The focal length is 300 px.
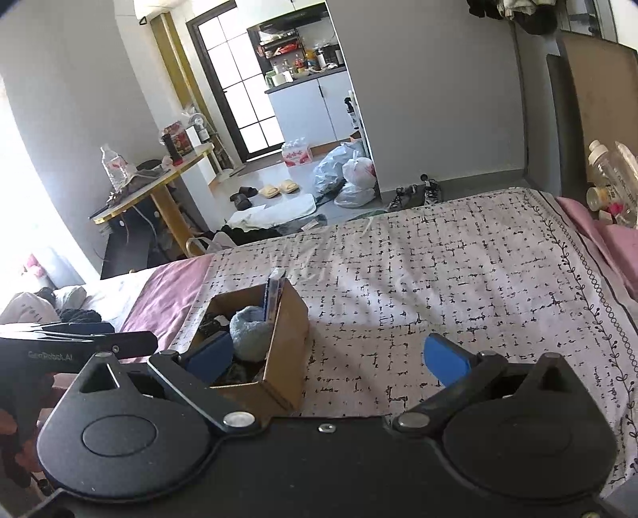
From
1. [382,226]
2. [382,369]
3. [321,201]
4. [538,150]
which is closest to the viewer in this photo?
[382,369]

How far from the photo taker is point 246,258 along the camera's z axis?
76.5cm

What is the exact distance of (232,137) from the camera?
10.441ft

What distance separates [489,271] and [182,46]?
12.219 ft

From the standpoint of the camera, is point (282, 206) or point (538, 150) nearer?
point (538, 150)

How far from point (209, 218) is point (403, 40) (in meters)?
1.640

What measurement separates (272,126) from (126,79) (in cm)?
201.8

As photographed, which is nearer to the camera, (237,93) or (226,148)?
(237,93)

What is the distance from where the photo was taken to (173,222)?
1.122m

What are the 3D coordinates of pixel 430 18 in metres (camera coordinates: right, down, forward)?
(0.510, -1.197, 1.022)

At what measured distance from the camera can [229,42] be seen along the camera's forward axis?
247.3 centimetres

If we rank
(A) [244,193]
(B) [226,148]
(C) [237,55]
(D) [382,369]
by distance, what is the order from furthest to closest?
(B) [226,148] > (C) [237,55] > (A) [244,193] > (D) [382,369]

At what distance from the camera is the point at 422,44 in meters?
1.124

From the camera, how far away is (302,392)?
0.397 metres

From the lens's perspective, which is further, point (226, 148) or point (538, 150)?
point (226, 148)

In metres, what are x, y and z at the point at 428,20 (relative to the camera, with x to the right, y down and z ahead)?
(0.496, -1.186, 1.032)

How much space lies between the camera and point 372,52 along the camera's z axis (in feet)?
3.905

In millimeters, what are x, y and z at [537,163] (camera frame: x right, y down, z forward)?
(1178, -558, 1291)

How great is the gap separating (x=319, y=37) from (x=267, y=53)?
55.9cm

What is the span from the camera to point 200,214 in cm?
184.2

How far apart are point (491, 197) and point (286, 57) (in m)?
2.820

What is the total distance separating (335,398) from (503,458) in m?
0.376

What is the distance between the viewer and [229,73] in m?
2.720
